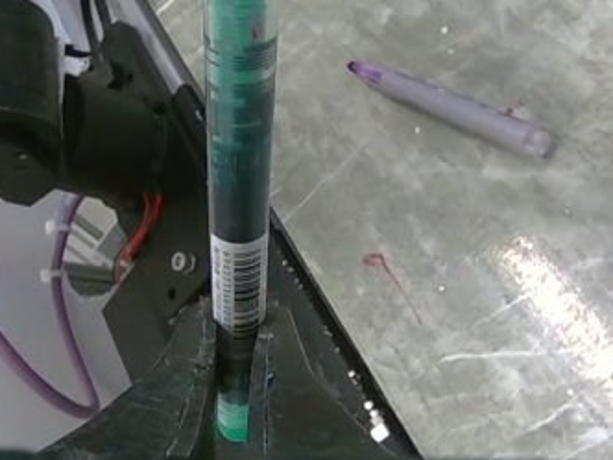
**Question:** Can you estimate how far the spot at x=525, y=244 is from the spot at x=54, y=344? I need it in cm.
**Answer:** 31.4

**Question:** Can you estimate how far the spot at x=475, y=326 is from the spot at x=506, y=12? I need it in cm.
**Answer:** 12.7

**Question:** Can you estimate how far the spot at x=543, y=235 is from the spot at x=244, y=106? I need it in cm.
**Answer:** 20.0

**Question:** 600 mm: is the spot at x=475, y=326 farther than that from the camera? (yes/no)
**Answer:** No

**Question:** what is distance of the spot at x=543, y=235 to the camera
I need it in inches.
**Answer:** 10.8

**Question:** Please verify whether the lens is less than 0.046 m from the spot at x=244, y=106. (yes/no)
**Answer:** No

